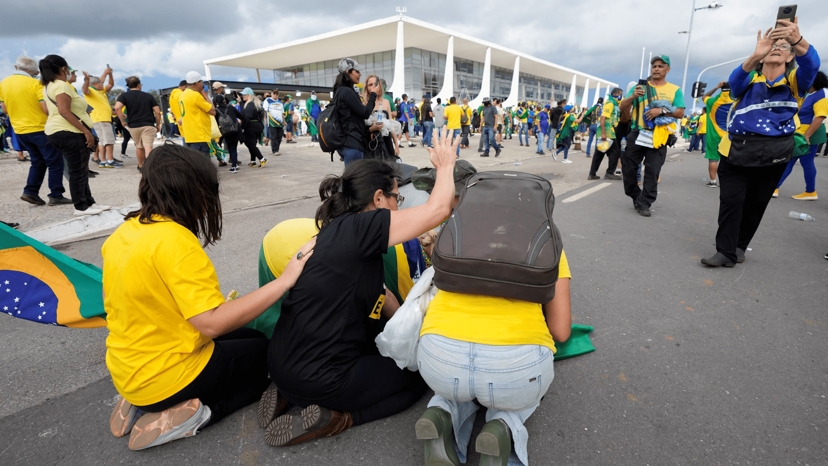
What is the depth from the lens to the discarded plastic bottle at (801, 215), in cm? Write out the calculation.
Edge pixels: (788, 214), (814, 219)
Real span parallel to the image plane: about 33.4 cm
Span in pixels = sqrt((814 - 788)^2 + (219 - 214)^2) = 26 px
Focal length: about 410 px
Distance from the camera = focal length * real span / span in pixels = 410 * 33.4 / 26 = 526.7 cm
